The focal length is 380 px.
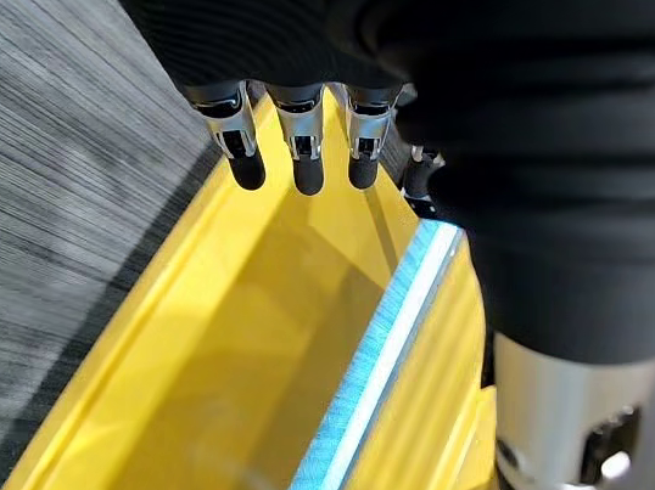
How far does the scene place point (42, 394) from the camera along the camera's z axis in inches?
18.02

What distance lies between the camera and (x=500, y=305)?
60 millimetres

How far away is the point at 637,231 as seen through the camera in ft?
0.15

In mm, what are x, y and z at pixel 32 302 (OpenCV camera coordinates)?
(-350, 69, 452)

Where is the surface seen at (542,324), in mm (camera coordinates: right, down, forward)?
(32, 12, 56)

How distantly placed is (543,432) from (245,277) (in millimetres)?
416

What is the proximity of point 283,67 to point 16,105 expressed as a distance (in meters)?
0.50

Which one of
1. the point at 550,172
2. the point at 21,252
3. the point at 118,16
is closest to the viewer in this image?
the point at 550,172

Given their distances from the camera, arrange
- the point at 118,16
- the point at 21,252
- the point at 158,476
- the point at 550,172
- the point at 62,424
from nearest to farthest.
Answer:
the point at 550,172
the point at 62,424
the point at 158,476
the point at 21,252
the point at 118,16

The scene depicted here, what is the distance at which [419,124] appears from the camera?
0.06m

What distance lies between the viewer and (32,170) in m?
0.45

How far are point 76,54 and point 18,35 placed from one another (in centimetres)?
5.6

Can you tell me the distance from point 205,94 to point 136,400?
1.194ft

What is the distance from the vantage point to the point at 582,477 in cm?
6.4

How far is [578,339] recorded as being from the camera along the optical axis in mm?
54

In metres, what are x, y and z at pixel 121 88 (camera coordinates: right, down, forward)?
(-0.268, -0.203, 0.510)

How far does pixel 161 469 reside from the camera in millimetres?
397

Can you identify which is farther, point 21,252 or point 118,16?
point 118,16

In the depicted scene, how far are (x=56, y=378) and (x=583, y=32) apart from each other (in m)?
0.59

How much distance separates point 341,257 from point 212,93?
46.5cm

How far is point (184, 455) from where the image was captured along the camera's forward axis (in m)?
0.41

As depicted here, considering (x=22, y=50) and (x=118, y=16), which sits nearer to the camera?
(x=22, y=50)

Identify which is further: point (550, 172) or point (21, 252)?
point (21, 252)
